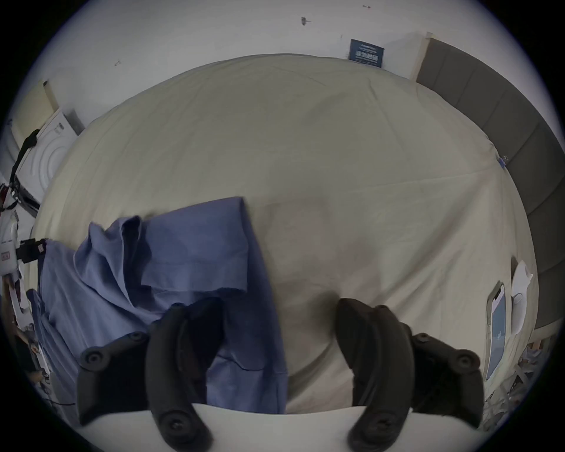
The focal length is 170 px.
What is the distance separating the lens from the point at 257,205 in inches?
4.60

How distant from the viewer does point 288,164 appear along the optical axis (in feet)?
0.44

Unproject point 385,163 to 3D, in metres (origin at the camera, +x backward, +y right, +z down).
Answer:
(-0.134, 0.099, -0.060)

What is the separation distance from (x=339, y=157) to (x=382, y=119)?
124 mm

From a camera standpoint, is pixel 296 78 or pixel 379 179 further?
pixel 296 78

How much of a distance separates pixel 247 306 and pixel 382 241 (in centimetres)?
10.0

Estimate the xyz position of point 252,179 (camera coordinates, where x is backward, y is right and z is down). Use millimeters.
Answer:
(-127, -24, -37)

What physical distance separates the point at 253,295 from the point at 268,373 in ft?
0.18

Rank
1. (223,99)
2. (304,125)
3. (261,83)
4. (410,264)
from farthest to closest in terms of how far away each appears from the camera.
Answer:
(261,83)
(223,99)
(304,125)
(410,264)

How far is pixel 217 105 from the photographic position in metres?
0.19

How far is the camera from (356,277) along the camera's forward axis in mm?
95

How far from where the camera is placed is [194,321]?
2.68 inches

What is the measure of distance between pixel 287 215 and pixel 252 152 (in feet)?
0.23

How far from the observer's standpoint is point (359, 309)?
76 millimetres

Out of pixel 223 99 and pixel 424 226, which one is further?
pixel 223 99

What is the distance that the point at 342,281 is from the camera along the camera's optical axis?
0.10m

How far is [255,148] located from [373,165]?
11.1 centimetres

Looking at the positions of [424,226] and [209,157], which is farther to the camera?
[209,157]

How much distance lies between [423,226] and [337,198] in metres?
0.08

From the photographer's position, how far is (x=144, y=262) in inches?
4.01

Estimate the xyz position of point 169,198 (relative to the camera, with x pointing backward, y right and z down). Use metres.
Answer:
(-0.122, -0.097, -0.024)

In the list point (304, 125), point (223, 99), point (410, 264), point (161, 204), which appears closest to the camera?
point (410, 264)

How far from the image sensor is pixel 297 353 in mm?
78
